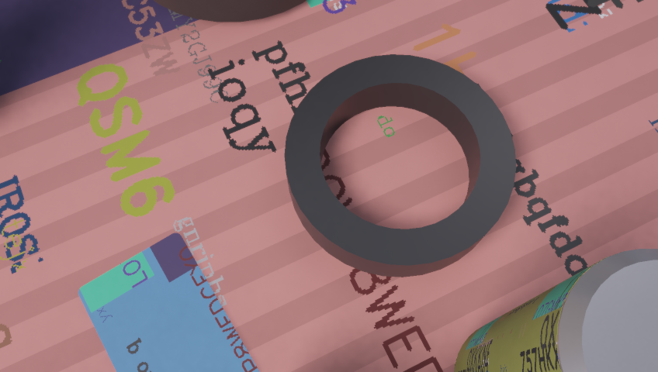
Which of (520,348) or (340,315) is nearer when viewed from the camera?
(520,348)

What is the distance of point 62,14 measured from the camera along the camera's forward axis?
1.093ft

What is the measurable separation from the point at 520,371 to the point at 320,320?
11.9cm

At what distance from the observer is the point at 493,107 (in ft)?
0.932

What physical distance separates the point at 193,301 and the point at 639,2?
0.298m

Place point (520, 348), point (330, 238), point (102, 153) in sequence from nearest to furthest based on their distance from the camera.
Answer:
point (520, 348) → point (330, 238) → point (102, 153)

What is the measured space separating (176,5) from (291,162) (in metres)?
0.121

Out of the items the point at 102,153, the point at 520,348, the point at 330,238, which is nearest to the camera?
the point at 520,348

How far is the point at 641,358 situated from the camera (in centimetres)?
13.6

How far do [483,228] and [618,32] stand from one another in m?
0.157

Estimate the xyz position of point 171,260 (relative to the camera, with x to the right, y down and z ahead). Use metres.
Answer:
(-0.076, 0.036, 0.280)

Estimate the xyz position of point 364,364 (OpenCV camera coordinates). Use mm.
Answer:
(16, 81, 263)

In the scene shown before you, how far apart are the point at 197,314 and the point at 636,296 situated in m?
0.191

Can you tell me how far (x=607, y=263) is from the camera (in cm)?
14.6

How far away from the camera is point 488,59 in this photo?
322 mm

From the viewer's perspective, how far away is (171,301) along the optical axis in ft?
0.895

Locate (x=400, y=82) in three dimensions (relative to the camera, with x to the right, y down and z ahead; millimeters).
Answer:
(36, -51, 289)

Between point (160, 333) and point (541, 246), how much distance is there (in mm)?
186

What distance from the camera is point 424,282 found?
277mm

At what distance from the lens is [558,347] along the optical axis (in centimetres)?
14.1

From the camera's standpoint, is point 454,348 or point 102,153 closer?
point 454,348

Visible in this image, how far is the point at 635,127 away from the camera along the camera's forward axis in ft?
1.008
